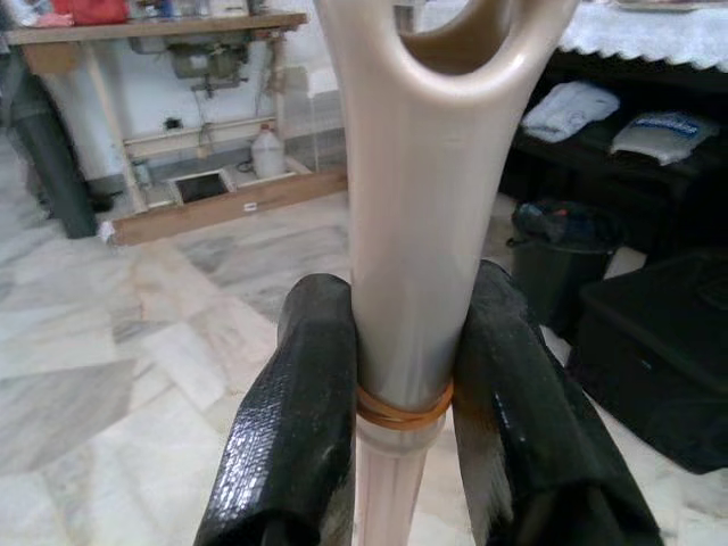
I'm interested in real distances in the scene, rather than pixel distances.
Euclidean distance the point at (702, 412) to the point at (704, 468): 0.15 m.
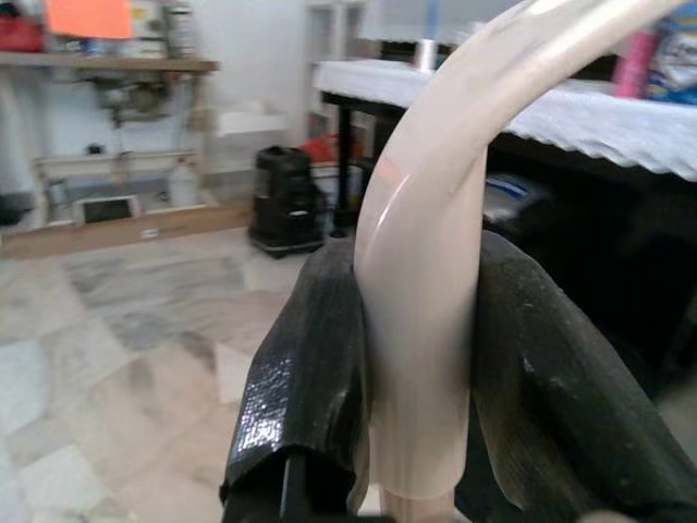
Euclidean distance the point at (574, 142) to the point at (16, 481): 1.34 m.
